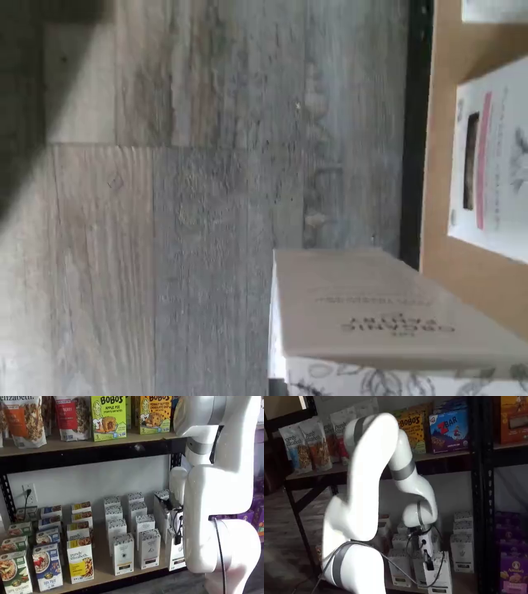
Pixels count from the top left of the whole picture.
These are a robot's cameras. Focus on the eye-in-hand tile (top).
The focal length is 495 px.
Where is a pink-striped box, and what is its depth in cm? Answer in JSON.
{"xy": [495, 165], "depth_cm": 32.8}
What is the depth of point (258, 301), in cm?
48.2
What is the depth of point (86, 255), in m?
0.469
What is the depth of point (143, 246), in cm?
47.1
